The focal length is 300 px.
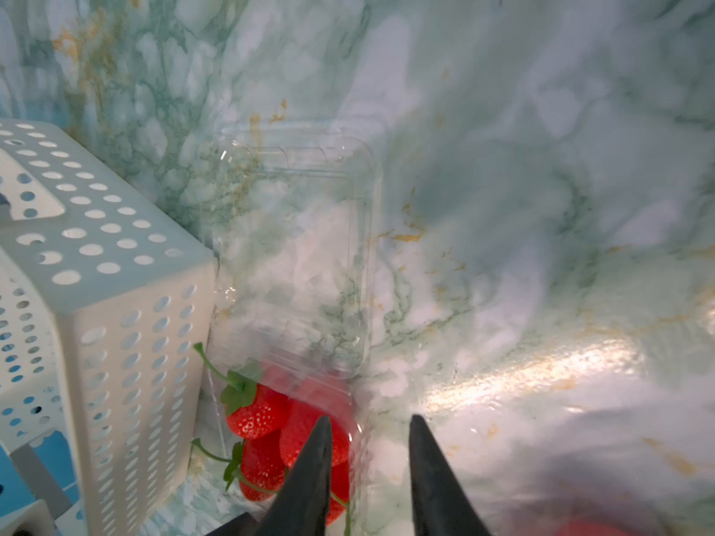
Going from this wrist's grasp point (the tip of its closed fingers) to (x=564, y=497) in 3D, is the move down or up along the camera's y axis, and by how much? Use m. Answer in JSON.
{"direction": "down", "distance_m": 0.039}

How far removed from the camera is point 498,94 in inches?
3.89

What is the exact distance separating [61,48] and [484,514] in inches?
14.35

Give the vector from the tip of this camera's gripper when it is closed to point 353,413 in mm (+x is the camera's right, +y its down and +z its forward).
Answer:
(-2, 25, 71)

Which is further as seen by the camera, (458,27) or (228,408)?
(228,408)

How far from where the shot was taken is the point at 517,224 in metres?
0.11

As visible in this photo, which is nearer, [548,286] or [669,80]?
[669,80]

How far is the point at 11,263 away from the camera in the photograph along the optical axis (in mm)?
123

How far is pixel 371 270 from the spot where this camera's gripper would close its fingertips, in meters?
0.07

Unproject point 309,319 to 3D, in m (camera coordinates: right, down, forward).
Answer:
(-0.026, 0.026, 0.163)

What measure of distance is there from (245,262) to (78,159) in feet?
0.46

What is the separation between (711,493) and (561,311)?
0.07m

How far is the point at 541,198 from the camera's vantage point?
0.10 metres

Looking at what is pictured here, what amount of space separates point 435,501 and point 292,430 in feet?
0.38

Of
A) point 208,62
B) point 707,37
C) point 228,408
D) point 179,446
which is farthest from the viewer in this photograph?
point 179,446

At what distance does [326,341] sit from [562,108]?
0.441 ft

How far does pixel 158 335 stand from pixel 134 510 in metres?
0.17

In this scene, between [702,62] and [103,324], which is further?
[103,324]

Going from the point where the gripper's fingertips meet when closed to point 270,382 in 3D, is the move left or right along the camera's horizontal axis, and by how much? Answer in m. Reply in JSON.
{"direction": "left", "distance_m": 0.050}

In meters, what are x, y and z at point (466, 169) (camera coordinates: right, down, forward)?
(0.040, -0.033, 0.109)

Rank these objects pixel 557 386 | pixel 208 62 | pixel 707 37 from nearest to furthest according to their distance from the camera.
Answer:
pixel 707 37 < pixel 557 386 < pixel 208 62

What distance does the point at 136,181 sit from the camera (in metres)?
0.20

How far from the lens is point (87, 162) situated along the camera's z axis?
0.664ft

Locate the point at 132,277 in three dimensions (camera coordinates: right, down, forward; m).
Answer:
(-0.109, 0.004, 0.144)

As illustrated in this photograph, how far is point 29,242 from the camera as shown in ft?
0.44

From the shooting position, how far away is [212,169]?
0.17 meters

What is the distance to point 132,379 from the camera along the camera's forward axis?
0.546 ft
